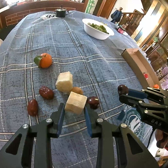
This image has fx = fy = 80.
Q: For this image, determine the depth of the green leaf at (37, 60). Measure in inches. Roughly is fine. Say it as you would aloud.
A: six inches
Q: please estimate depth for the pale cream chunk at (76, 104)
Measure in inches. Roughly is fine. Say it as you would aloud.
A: four inches
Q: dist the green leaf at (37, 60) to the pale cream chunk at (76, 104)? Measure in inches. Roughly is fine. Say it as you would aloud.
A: five inches
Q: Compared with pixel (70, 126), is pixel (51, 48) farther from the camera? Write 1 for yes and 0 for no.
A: 1
